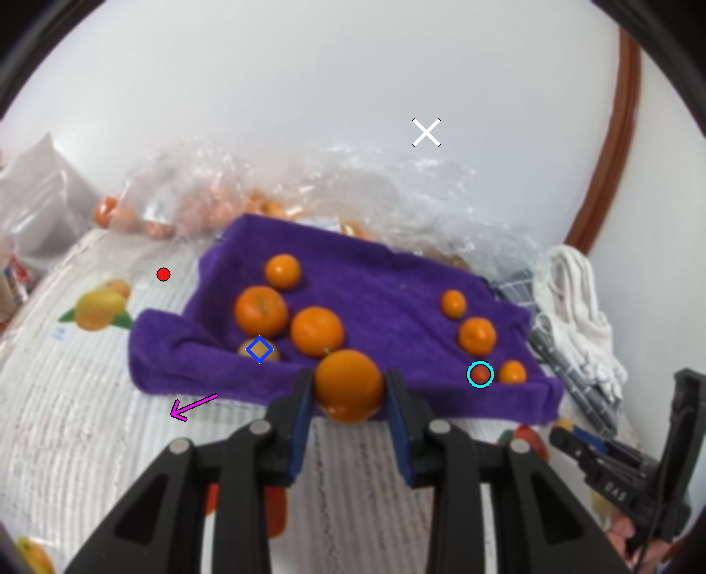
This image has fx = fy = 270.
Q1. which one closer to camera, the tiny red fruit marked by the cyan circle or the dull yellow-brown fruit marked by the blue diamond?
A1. dull yellow-brown fruit

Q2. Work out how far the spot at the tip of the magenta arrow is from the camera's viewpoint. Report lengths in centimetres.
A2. 13.1

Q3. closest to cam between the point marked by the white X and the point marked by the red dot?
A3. point marked by the red dot

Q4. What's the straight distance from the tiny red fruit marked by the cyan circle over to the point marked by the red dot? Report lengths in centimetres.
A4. 31.5

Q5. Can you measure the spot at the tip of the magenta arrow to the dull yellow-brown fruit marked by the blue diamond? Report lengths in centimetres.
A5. 7.2

